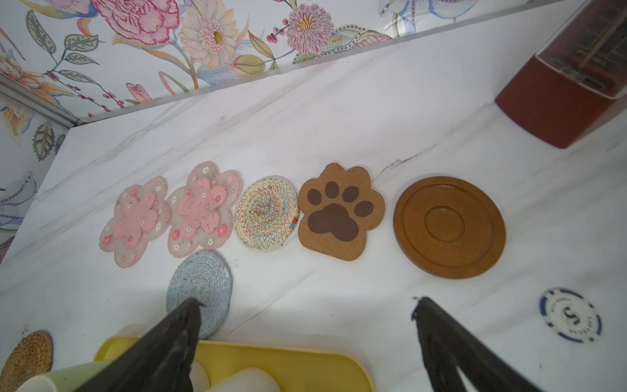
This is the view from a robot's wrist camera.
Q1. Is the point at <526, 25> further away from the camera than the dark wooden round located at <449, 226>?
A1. Yes.

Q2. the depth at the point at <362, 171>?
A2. 11.9 inches.

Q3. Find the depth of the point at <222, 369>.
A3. 10.4 inches.

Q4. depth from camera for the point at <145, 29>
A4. 16.6 inches.

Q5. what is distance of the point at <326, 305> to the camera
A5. 10.2 inches.

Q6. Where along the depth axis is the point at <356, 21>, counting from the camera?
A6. 15.7 inches.

